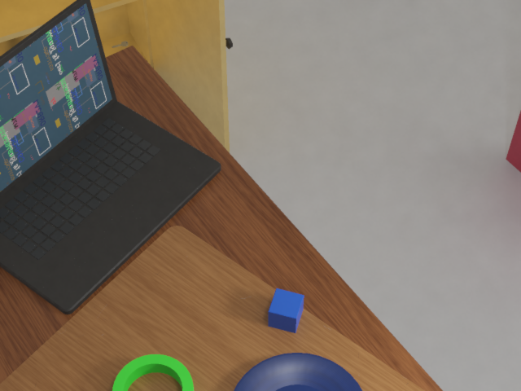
depth of pixel x=54, y=152 ... 1.5 meters.
measured distance the laptop at x=80, y=164 to the block at x=286, y=310 ... 0.4 meters.
direct distance pixel x=302, y=174–pixel x=405, y=142 ... 0.3 meters.
farther one between pixel x=6, y=34 and the block at x=286, y=310 ... Pixel x=6, y=34.
camera-to-laptop at x=80, y=164 distance ... 1.5 meters.
pixel x=27, y=209 camera depth ... 1.4 meters.
